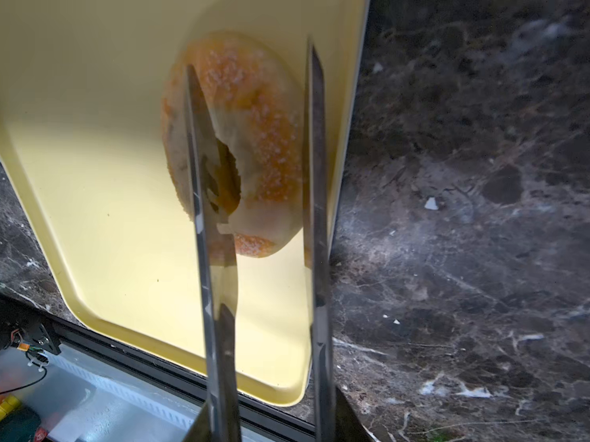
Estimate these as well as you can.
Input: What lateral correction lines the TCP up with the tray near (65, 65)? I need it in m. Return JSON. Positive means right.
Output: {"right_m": -0.130}
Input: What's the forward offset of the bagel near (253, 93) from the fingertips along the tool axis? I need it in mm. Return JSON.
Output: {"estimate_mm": 54}
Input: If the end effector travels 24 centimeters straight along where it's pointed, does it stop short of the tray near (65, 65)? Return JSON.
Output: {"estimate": false}
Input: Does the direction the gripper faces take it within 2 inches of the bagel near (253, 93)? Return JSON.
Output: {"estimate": false}
